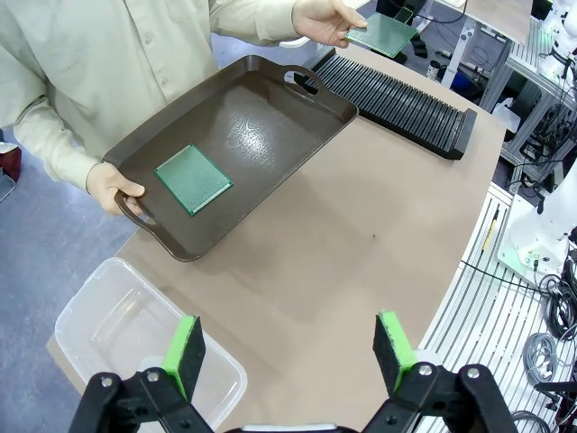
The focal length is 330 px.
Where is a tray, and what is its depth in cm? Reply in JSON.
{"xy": [253, 121], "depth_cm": 57.4}
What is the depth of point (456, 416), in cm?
8.5
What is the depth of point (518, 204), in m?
0.809
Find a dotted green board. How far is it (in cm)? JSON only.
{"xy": [195, 180], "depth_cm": 51.8}
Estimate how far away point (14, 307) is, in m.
1.383
